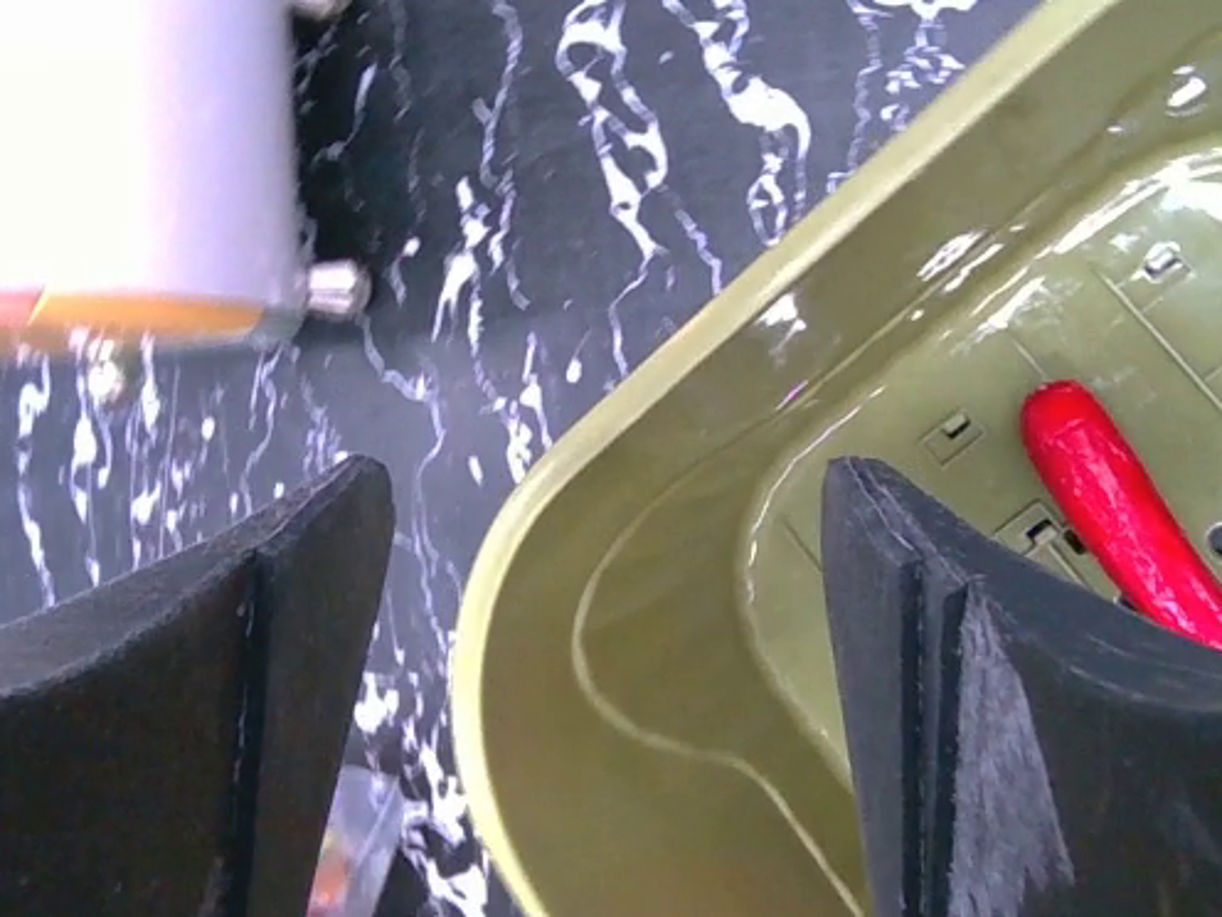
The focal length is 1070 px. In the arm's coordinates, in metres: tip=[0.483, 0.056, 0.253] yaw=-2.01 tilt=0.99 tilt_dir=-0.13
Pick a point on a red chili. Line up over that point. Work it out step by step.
Red chili: pixel (1092, 474)
Going straight down, the gripper lands at: (894, 428)
Gap right in the picture ≈ 0.059 m
Gap up in the picture ≈ -0.011 m
Picture right, in the arm's axes = (cos(yaw), sin(yaw)) = (cos(-2.01), sin(-2.01)) = (-0.425, -0.905)
Picture up, in the arm's axes = (-sin(yaw), cos(yaw)) = (0.905, -0.425)
Move = gap right · picture right + gap up · picture up = 0.059 · (-0.425, -0.905) + (-0.011) · (0.905, -0.425) = (-0.035, -0.049) m
Target = tip + move = (0.483, 0.056) + (-0.035, -0.049) = (0.448, 0.007) m
Distance to move = √((-0.035)² + (-0.049)²) = 0.060 m
Lined up already (within 0.02 m)? 0.060 ≥ 0.02, so no
